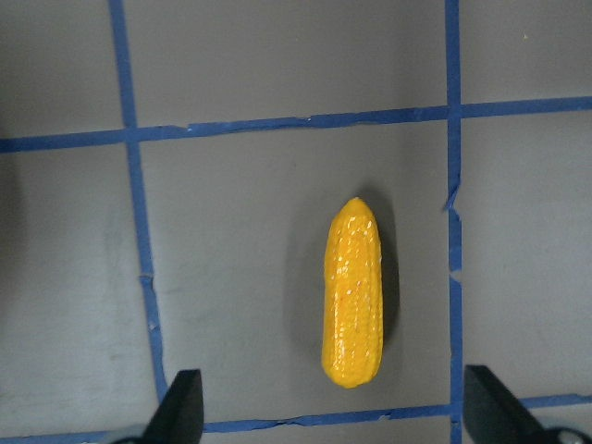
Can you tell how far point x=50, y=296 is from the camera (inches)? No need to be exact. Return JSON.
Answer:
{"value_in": 13}
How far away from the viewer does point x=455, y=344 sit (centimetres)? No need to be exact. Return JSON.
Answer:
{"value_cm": 34}
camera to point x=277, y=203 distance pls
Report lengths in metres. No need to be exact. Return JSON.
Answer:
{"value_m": 0.32}
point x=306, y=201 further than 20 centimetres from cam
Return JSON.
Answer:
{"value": true}
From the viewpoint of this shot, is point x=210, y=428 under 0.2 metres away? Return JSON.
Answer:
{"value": false}
